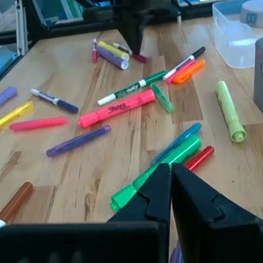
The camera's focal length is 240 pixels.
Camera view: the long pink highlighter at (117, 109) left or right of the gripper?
left
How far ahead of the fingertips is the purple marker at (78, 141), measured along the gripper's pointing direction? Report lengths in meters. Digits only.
0.195
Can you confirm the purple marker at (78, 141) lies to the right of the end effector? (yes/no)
no
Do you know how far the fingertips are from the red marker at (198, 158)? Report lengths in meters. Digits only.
0.160
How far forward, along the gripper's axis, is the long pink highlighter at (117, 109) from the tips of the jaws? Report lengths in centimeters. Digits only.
24.4
